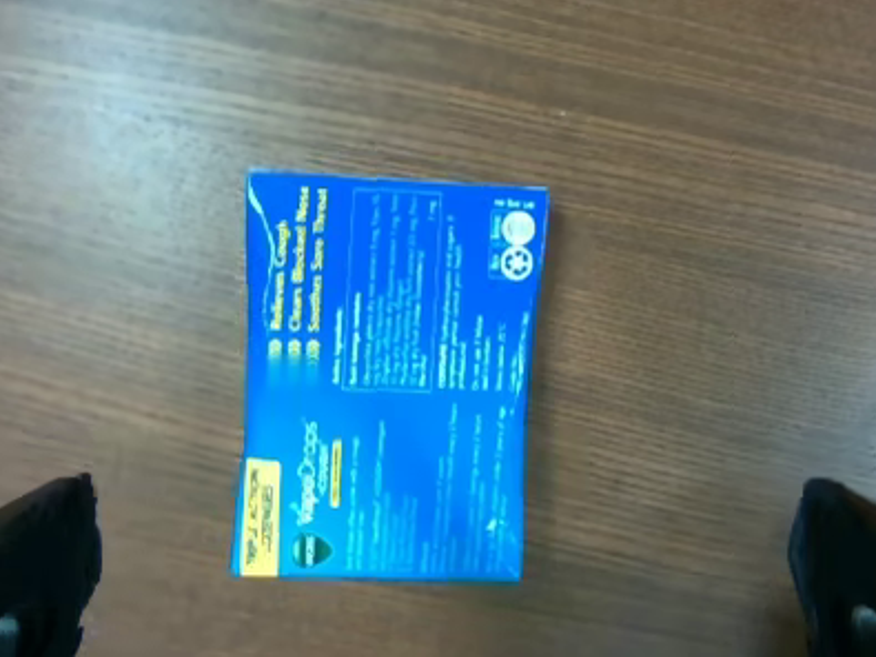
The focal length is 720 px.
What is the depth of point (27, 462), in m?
0.22
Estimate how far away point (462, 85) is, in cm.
22.2
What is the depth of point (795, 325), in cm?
23.0
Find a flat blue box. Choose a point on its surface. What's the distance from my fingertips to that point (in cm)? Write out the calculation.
Where the fingertips would meet: at (441, 514), depth ≈ 9.5 cm
Flat blue box: at (393, 380), depth ≈ 19.2 cm
Ahead = object depth - fingertip depth = 19.2 - 9.5 = 9.7 cm
Right of the fingertips ≈ -1.4 cm
Down from the fingertips ≈ -0.1 cm
Straight-line distance = √(ahead² + right² + down²) = √(9.7² + (-1.4)² + (-0.1)²) = 9.8 cm
